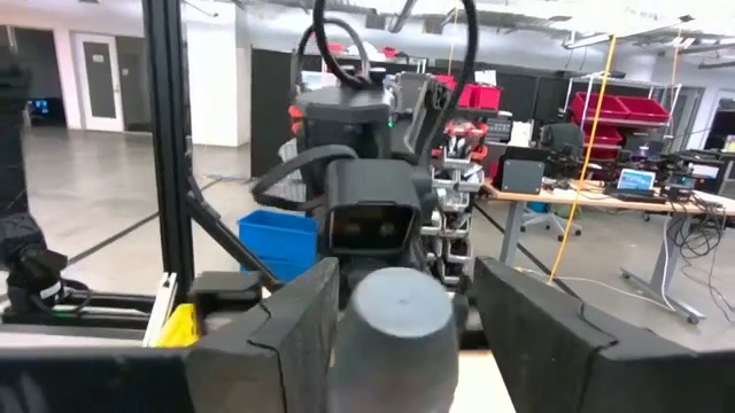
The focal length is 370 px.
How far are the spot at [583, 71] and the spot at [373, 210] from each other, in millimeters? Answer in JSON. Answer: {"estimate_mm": 5760}
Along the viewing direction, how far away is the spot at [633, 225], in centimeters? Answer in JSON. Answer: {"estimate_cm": 448}
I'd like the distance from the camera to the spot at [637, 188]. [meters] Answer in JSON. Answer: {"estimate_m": 2.37}
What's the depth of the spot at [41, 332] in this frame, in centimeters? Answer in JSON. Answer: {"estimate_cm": 57}
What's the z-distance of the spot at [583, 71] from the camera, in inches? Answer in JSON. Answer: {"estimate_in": 192}
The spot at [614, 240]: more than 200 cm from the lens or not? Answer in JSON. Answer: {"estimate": true}
